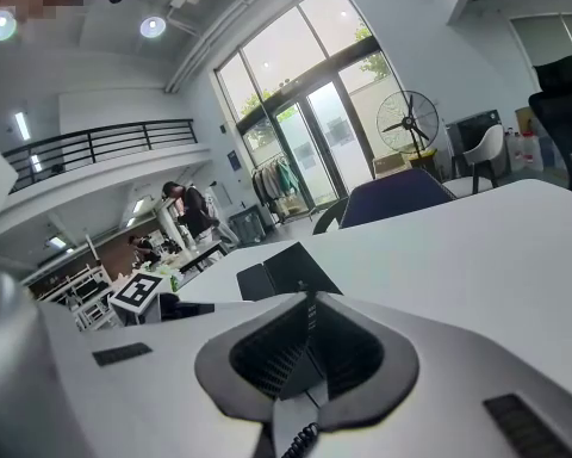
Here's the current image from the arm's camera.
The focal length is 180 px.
> What is the depth value of the surface at column 424, row 67?
A. 5.1 feet B. 21.7 feet C. 10.5 feet D. 2.5 feet
A
> Tell me the distance between the surface at column 173, row 84 and the surface at column 424, row 67.
A. 9.6 feet B. 19.3 feet
B
> Camera distance of the surface at column 397, row 140?
A. 7.0 feet B. 3.5 feet
A
> Could you figure out which of the surface at column 342, row 127 and the surface at column 173, row 84 is farther away?
A. the surface at column 342, row 127 B. the surface at column 173, row 84
B
> The surface at column 400, row 65 or the surface at column 424, row 278, which one's closer?
A. the surface at column 424, row 278 B. the surface at column 400, row 65
A
